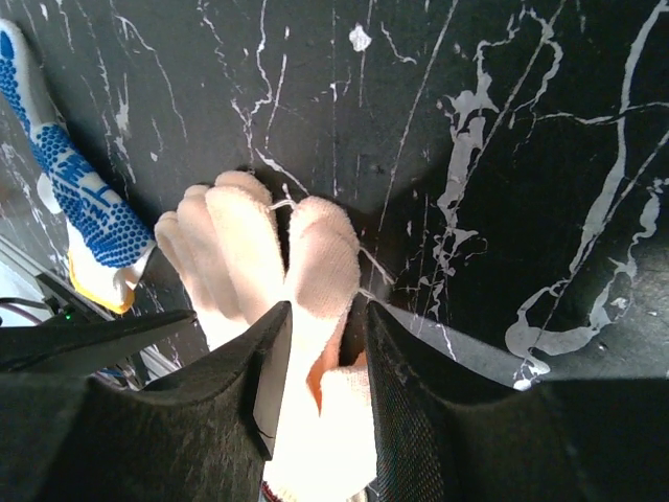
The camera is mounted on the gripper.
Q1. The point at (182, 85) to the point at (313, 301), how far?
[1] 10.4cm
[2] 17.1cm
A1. 1

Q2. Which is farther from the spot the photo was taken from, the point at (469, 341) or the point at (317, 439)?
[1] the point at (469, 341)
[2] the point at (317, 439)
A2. 2

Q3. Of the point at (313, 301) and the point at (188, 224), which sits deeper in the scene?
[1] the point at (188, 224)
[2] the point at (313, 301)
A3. 1

